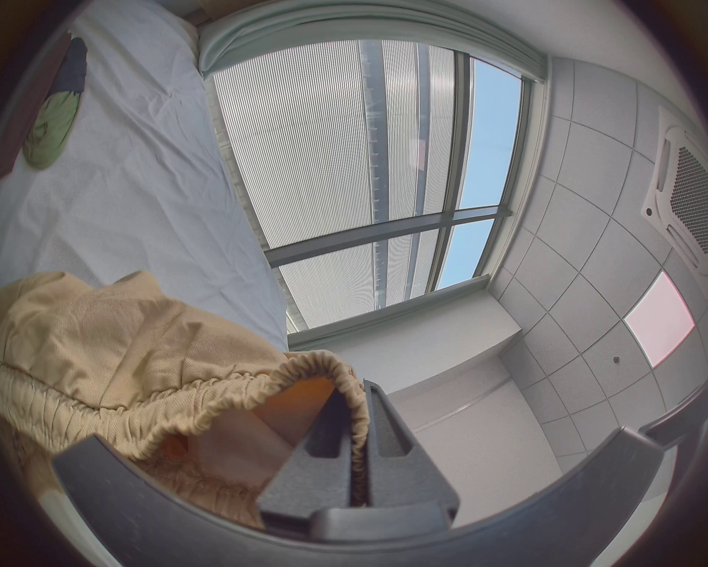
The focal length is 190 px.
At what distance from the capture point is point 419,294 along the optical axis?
7.626 feet

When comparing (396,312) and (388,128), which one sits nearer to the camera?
(388,128)

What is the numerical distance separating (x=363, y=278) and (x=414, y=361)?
3.429ft

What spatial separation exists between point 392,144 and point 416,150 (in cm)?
20.5

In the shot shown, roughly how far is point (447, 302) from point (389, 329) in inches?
35.22

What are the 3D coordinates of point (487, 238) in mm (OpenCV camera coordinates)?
(1684, -577, 2062)

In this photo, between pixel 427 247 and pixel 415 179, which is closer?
pixel 415 179

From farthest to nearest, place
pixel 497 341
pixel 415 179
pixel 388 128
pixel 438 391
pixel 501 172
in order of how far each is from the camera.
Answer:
pixel 438 391, pixel 497 341, pixel 501 172, pixel 415 179, pixel 388 128

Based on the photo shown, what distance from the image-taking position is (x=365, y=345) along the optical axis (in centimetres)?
204.0

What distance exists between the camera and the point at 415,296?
7.219 feet

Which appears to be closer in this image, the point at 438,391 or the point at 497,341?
the point at 497,341

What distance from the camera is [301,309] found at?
1829mm

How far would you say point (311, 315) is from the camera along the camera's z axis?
1926mm

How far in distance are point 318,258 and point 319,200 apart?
44.5 cm

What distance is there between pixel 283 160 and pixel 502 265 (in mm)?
2696

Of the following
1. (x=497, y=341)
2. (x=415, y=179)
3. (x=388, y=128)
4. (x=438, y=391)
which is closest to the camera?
(x=388, y=128)

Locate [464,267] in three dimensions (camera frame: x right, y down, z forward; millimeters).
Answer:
(1453, -225, 2278)

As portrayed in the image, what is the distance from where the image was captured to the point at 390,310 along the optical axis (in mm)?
2090

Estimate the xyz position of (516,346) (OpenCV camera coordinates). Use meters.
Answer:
(2.277, 0.867, 2.097)

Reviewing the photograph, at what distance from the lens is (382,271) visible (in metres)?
1.834

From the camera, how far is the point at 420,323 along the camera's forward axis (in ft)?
7.160

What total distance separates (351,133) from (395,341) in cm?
196.1

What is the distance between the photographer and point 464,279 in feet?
8.104
